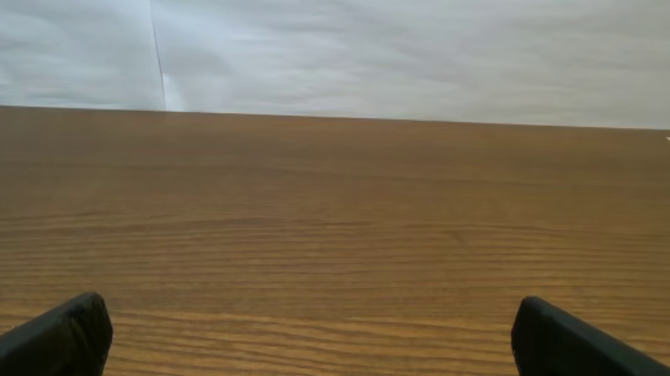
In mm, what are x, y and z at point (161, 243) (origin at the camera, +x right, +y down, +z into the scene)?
(-161, 52, 373)

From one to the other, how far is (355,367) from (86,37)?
1.886 ft

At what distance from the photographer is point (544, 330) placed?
0.088 metres

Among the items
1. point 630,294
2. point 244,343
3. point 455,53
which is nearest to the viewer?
point 244,343

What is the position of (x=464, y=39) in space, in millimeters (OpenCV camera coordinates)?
(178, -207, 586)

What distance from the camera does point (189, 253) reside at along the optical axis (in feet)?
1.195

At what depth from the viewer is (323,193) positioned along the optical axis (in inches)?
18.21

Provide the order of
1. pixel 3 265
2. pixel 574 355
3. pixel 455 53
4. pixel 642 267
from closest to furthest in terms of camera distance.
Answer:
1. pixel 574 355
2. pixel 3 265
3. pixel 642 267
4. pixel 455 53

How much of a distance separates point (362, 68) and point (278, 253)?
1.116 feet

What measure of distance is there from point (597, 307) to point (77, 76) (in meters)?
0.701

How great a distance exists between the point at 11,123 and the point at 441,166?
60.2 centimetres

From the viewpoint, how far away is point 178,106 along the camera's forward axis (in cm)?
62.6

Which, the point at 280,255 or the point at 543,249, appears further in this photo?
the point at 543,249

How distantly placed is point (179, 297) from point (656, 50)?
2.286ft

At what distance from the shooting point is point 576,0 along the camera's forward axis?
563 mm

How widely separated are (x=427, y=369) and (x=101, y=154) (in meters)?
0.454

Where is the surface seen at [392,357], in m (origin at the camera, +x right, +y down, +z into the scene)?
(0.040, 0.119, 0.290)

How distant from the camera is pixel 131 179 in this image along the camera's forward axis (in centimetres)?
45.9

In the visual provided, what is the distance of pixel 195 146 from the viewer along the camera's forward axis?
53.6 centimetres

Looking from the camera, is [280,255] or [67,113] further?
[67,113]

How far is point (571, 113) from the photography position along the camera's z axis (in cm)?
65.2

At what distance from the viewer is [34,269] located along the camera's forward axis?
33.2 centimetres

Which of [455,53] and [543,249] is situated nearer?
[543,249]
